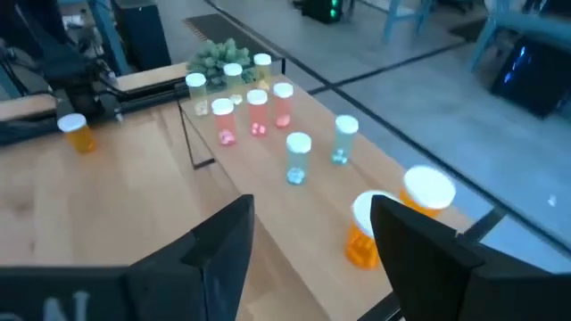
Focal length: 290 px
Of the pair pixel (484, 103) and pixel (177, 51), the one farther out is pixel (177, 51).
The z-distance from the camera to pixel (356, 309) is 25.0 centimetres.
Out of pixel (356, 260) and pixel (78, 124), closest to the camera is pixel (356, 260).
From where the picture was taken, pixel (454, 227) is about 31.8 centimetres away.
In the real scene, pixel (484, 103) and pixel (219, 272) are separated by 282.0 centimetres, point to point.
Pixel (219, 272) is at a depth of 6.8 centimetres.
